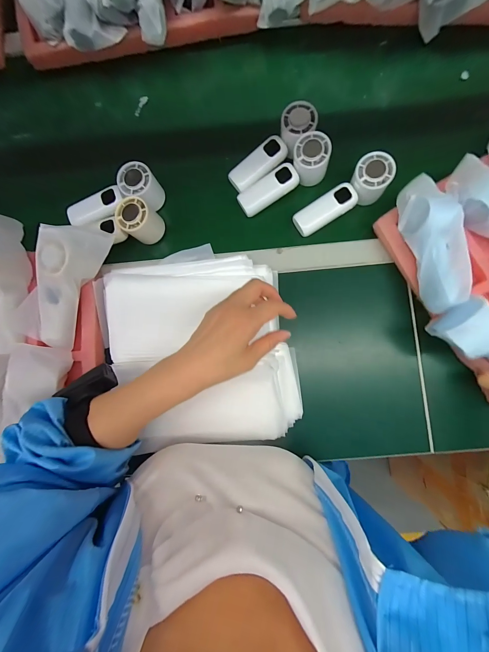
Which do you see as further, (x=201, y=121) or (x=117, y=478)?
(x=201, y=121)

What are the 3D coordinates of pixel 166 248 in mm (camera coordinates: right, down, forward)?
(-152, -152, 502)

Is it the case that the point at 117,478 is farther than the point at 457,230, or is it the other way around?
the point at 457,230

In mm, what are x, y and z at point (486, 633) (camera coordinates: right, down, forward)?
(149, 190, 158)

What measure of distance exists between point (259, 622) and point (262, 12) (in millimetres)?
763

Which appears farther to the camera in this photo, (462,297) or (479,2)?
(479,2)

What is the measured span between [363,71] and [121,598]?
83.4 cm

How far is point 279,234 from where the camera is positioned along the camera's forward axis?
0.482 meters

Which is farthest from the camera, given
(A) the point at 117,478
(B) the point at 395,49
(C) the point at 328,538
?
(B) the point at 395,49

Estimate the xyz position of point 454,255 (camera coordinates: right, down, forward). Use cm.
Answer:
(27.5, -9.3, 33.7)

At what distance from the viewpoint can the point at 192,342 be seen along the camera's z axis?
0.269 metres

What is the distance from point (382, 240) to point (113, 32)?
0.566 meters

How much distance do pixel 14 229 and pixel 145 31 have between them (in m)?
0.388

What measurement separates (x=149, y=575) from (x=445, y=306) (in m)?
0.420

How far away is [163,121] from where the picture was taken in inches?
22.49

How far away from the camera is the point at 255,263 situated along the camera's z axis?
406 mm

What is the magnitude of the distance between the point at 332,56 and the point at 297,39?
7.8 cm

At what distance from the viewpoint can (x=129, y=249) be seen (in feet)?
1.421

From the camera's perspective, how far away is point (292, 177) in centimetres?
40.0

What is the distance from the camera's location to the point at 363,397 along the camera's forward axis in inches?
16.12

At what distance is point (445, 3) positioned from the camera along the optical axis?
1.320 feet

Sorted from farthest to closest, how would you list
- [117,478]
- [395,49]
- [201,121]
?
[201,121]
[395,49]
[117,478]

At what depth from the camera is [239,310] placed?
0.836 ft
